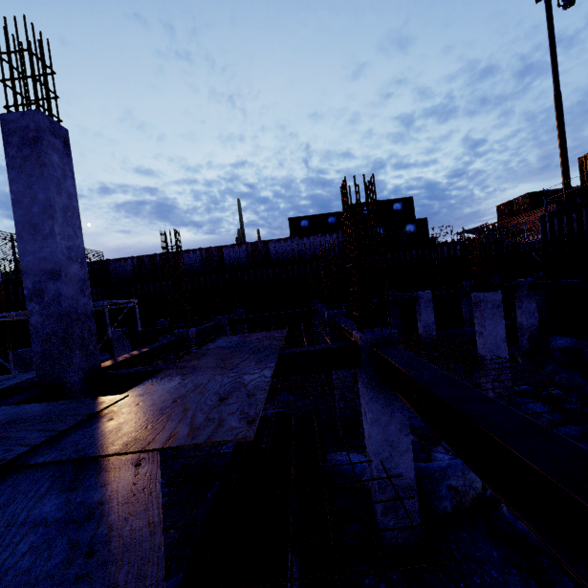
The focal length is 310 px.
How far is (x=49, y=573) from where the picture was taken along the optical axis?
1.14 meters

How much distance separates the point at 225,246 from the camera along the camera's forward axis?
26.8m

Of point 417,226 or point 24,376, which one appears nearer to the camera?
point 24,376

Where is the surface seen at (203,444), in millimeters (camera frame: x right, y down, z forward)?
(-598, 991, 2008)

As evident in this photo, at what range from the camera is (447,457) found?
7.12 m

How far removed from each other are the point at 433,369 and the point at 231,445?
10.2 meters

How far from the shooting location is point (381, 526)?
4748mm

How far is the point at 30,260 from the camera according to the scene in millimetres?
4718

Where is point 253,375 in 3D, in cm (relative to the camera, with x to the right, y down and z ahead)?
(-47, 95, 356)

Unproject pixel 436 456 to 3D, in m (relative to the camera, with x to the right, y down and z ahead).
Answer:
(3.34, 3.83, 7.09)

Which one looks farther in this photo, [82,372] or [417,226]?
[417,226]

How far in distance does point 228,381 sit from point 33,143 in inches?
186

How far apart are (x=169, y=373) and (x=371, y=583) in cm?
401

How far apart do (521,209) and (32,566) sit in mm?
44243

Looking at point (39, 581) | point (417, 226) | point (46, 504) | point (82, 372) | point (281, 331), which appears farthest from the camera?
point (417, 226)

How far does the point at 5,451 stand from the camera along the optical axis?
2.16 m

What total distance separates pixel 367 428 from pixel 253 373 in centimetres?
249

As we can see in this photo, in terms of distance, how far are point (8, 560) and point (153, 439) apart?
0.94 metres

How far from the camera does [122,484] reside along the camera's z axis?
168 centimetres

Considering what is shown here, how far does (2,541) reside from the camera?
1.35 m

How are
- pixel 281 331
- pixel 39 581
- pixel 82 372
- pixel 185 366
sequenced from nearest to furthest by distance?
pixel 39 581, pixel 185 366, pixel 82 372, pixel 281 331

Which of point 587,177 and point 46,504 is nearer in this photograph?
point 46,504

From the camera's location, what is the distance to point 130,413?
9.08 ft
